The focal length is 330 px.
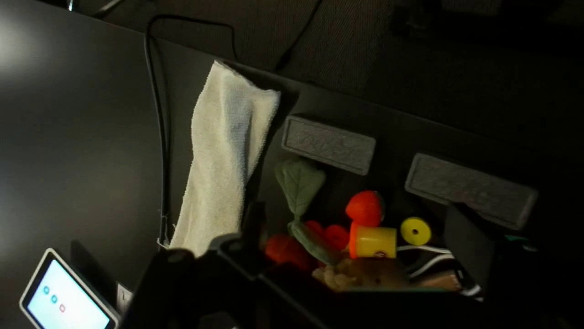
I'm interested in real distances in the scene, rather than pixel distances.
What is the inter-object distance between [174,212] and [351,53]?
2.780 feet

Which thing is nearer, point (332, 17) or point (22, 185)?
point (22, 185)

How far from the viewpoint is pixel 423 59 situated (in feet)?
3.58

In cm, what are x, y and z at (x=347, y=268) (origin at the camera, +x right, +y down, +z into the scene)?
(6.3, 12.0, 39.5)

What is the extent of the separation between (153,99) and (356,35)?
2.621 ft

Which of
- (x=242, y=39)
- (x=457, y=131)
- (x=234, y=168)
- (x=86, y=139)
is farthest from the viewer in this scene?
(x=242, y=39)

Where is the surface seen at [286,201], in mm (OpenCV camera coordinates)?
(-11, 55, 519)

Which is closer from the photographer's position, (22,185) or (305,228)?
(305,228)

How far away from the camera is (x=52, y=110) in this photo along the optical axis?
0.75 m

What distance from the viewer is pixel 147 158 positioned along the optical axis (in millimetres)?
645

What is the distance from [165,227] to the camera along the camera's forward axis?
25.70 inches

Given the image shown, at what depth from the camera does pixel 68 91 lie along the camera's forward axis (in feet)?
2.34

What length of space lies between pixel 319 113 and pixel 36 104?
0.71m

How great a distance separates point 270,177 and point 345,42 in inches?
32.63

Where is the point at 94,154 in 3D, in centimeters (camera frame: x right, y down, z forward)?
(-42.7, -2.6, 71.7)

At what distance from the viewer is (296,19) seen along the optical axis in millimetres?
1238

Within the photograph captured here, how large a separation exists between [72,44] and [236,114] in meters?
0.45

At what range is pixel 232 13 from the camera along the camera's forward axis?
4.423 feet

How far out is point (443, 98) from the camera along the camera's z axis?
1094 millimetres

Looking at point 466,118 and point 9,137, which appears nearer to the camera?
point 9,137

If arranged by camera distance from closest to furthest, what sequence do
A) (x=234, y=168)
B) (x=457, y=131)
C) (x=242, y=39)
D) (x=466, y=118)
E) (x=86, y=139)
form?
(x=457, y=131), (x=234, y=168), (x=86, y=139), (x=466, y=118), (x=242, y=39)

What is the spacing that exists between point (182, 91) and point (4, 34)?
0.56 m

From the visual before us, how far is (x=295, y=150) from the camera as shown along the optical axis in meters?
0.45
